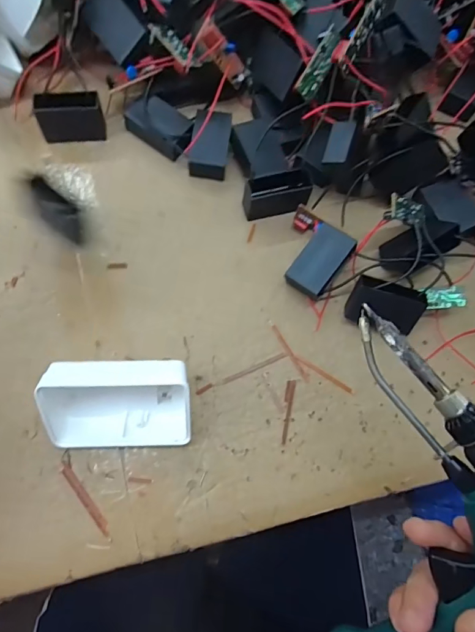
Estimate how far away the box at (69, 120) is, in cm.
31.9
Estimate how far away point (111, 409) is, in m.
0.25
